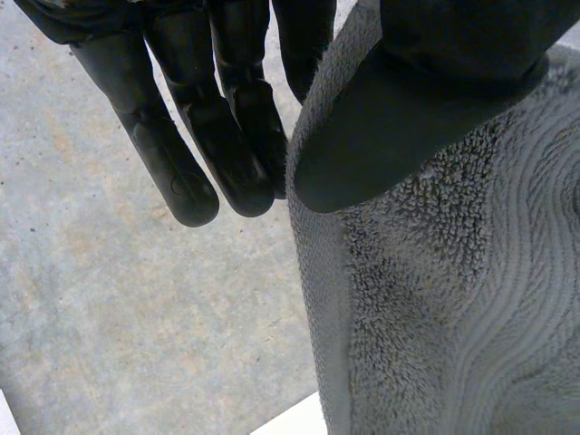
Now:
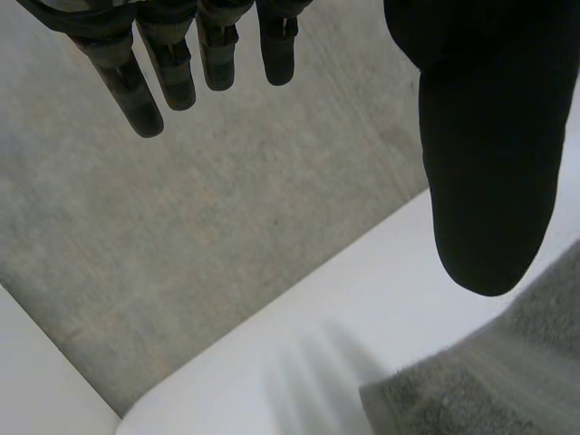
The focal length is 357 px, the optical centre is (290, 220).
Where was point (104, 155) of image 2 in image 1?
[122, 287]
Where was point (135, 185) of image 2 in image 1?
[142, 314]
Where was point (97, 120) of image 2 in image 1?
[123, 258]
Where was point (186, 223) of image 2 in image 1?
[179, 353]
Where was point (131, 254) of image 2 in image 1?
[125, 376]
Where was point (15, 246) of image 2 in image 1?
[26, 359]
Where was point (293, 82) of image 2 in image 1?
[287, 242]
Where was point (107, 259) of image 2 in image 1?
[103, 379]
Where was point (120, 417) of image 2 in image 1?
out of view
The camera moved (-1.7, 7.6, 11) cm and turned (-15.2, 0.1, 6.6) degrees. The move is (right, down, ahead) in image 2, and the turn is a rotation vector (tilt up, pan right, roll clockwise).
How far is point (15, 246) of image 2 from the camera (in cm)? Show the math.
In image 1: (26, 359)
Lens distortion: small
Without the rotation = (26, 359) rotated by (15.2, -0.1, -6.6) degrees = (55, 285)
Disparity in x = 55 - 15 = 40 px
Pixels from centre = 55 - 290 = -235 px
Depth = (focal length · move right - pixels from centre · move ahead) / disparity = (357 · (-1.7) - (-235) · 11) / 40 = (-606.9 - (-2585)) / 40 = 1978.1 / 40 = 49.5 cm
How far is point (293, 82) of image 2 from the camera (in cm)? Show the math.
In image 1: (287, 242)
Lens distortion: small
Without the rotation = (287, 242) rotated by (15.2, -0.1, -6.6) degrees = (283, 147)
Disparity in y = 147 - 82 = 65 px
Pixels from centre = 147 - 220 = -73 px
Depth = (focal length · move down - pixels from centre · move ahead) / disparity = (357 · 7.6 - (-73) · 11) / 65 = (2713.2 - (-803)) / 65 = 3516.2 / 65 = 54.1 cm
